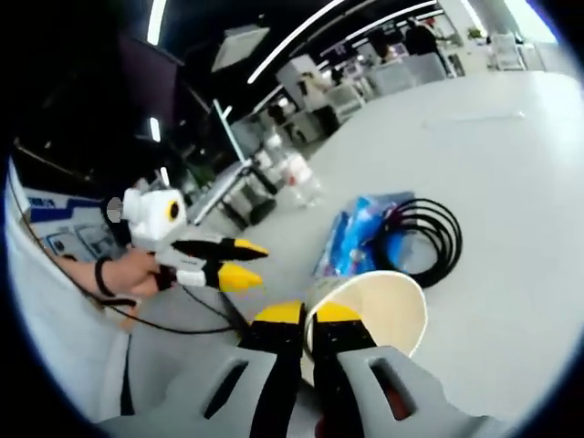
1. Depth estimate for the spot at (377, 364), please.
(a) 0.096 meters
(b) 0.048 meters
(b)
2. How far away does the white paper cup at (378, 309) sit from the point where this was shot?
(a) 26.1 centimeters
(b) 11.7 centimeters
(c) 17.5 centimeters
(b)
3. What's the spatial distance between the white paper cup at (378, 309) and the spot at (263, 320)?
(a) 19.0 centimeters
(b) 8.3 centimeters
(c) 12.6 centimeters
(b)
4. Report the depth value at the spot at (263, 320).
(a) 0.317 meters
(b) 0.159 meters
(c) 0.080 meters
(c)
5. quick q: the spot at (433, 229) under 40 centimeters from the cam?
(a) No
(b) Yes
(b)
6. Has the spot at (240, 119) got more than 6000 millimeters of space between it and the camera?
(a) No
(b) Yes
(a)
